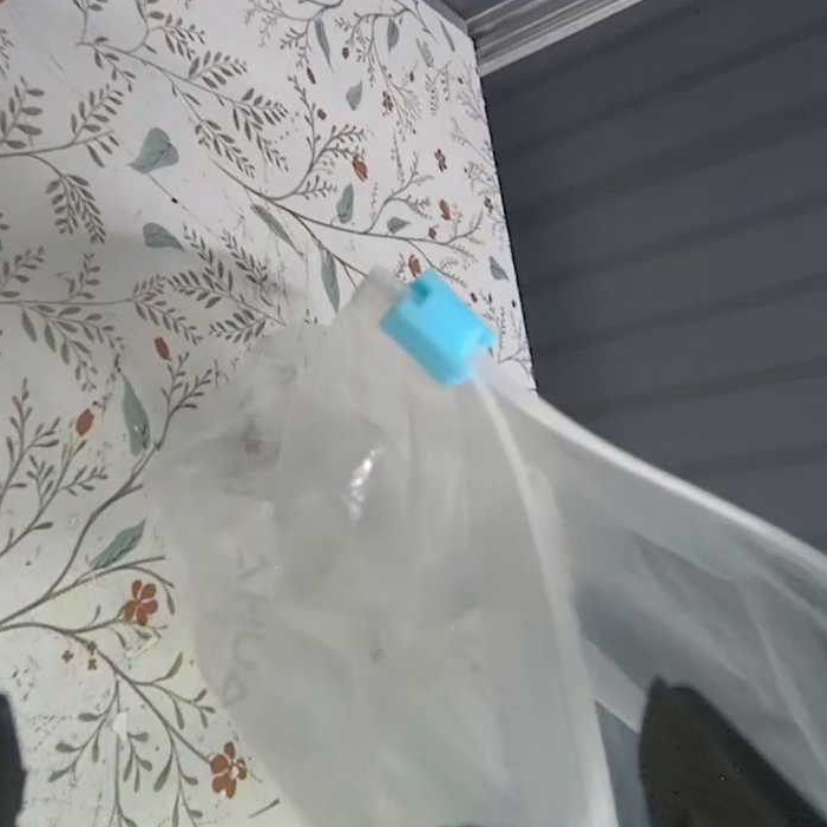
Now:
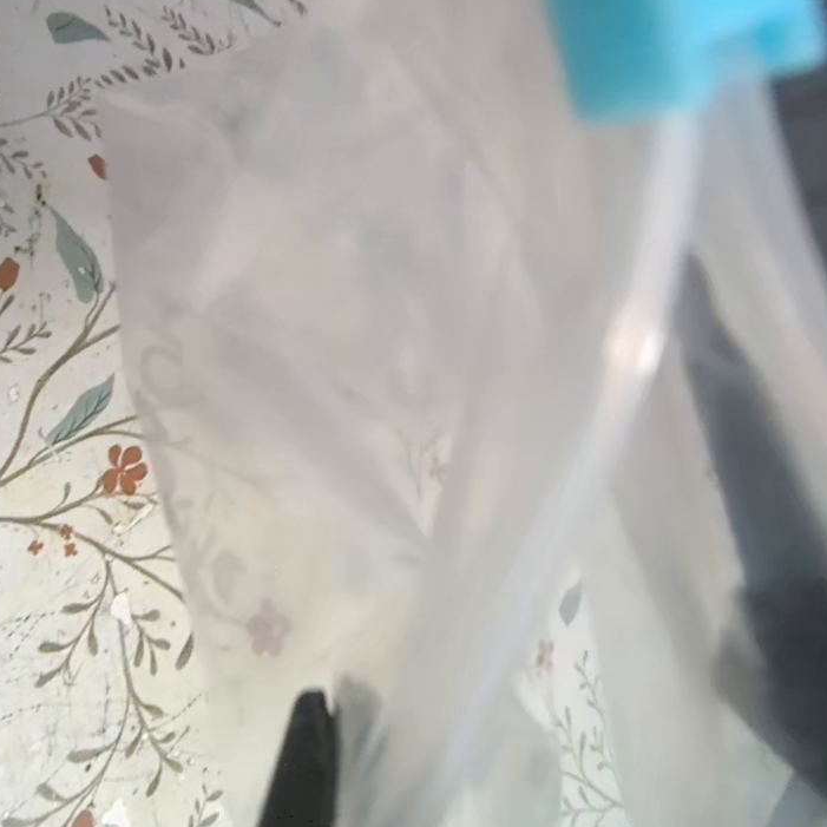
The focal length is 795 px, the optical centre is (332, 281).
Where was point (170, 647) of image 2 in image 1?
[152, 769]
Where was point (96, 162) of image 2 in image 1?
[159, 343]
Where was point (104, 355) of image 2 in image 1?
[141, 502]
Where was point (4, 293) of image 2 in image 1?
[80, 437]
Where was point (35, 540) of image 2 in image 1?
[68, 650]
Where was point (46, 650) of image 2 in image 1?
[61, 750]
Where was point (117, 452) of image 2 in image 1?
[138, 586]
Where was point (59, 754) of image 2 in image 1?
out of view
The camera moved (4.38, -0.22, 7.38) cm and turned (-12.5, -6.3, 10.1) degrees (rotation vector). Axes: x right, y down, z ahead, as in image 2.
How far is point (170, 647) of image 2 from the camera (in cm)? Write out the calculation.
Match in image 1: (152, 769)
Lens distortion: small, but non-square pixels can throw off triangulation
Estimated depth ≈ 25.4 cm
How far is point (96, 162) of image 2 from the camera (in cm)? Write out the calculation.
Match in image 1: (159, 343)
Lens distortion: small
With the camera's turn undone = (159, 343) rotated by (12.5, 6.3, -10.1) degrees = (246, 191)
Parallax in x = 246 - 96 = 150 px
Pixels from centre = 246 - 332 = -86 px
Depth = (focal length · move right - pixels from centre · move ahead) / parallax = (795 · 4.38 - (-86) · 7.38) / 150 = (3482.1 - (-634.68)) / 150 = 4116.78 / 150 = 27.4 cm
